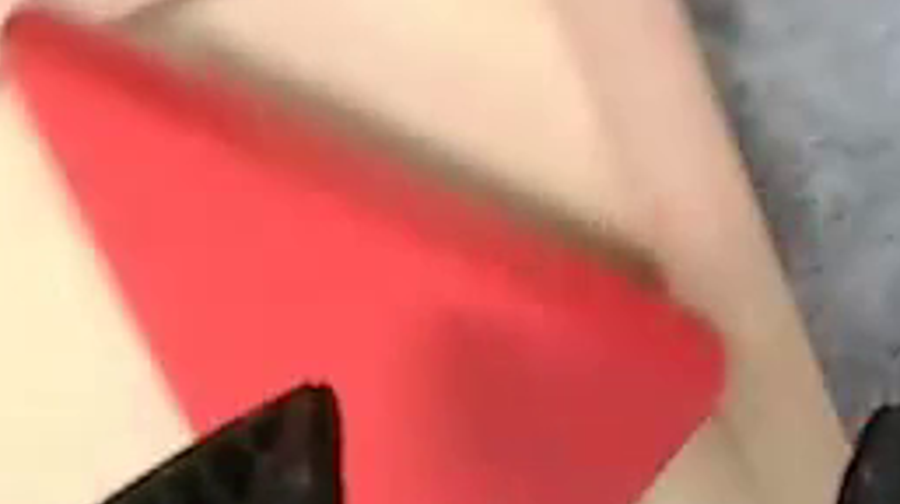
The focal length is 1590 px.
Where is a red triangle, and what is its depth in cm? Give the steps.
Location: (362, 372)
Edge pixels: (185, 415), (546, 230)
Size in the image = sqrt((546 - 185)^2 + (415 - 230)^2) = 406 px
Actual size ≈ 4.0 cm
Distance = focal length * actual size / size in the image = 1590 * 4.0 / 406 = 15.7 cm
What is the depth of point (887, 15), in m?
0.148
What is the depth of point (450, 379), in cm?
15.4
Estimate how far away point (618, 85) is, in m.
0.149
